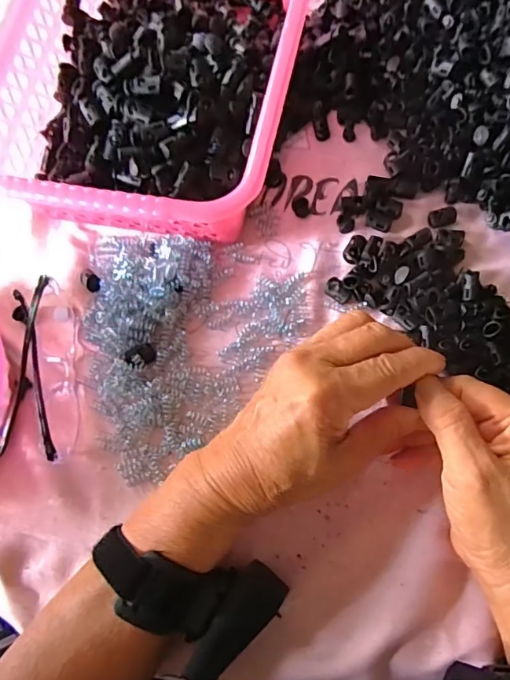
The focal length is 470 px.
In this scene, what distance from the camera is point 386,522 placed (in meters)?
0.277

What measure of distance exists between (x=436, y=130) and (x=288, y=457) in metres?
0.291

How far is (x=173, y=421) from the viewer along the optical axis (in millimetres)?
332

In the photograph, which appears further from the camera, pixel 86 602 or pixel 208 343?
pixel 208 343

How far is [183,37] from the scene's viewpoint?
0.411m

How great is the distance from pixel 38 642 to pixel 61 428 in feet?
0.461

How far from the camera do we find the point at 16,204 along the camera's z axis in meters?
0.422

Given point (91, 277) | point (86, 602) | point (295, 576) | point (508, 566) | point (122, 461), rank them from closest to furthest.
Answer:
point (508, 566) < point (86, 602) < point (295, 576) < point (122, 461) < point (91, 277)

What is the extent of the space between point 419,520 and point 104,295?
267 millimetres

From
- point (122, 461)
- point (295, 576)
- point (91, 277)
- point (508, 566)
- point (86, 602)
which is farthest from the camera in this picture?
point (91, 277)

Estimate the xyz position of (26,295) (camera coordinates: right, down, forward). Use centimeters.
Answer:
(-16.6, -2.7, 38.1)

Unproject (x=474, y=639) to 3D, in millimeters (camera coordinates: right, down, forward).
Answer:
(131, 179, 243)

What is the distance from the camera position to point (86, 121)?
383 mm

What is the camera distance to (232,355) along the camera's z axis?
345 mm

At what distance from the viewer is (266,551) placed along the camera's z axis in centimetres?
29.0

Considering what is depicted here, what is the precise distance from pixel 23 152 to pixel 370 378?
330 millimetres

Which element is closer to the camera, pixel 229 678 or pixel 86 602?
pixel 86 602

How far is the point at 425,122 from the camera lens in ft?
1.262

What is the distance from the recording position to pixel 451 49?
0.377 meters

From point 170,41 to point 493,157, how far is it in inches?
10.19

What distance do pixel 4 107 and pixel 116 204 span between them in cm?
10.1

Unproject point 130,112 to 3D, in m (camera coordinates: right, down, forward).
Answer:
(-0.082, -0.153, 0.370)
